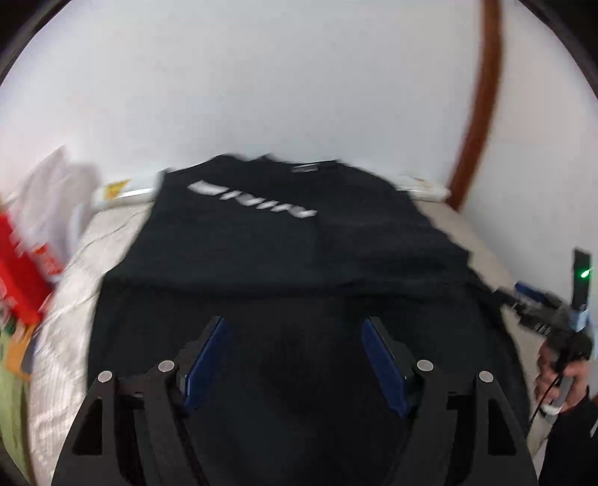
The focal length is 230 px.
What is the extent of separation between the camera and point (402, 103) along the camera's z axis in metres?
0.41

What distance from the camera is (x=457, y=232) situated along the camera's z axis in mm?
501

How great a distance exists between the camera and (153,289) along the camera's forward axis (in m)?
0.24

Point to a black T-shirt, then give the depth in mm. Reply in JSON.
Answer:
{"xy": [284, 254], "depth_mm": 309}

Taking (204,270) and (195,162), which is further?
(195,162)

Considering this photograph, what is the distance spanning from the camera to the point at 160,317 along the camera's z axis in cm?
21.9

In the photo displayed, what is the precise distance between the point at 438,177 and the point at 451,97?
26.1cm

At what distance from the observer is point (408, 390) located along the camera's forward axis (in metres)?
0.06

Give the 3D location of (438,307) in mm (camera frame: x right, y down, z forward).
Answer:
(210, 77, 280)

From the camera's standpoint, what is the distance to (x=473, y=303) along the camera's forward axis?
28.9cm

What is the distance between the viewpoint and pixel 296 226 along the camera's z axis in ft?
1.18

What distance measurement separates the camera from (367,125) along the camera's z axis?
1.440ft

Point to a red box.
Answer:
(18,269)

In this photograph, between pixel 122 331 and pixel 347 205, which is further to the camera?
pixel 347 205

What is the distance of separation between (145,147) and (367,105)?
0.48m

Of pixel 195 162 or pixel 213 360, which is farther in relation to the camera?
pixel 195 162

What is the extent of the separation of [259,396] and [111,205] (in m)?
0.45

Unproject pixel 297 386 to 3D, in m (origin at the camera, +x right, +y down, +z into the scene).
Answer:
(0.002, 0.126, 0.192)

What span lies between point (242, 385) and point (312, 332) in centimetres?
9.6
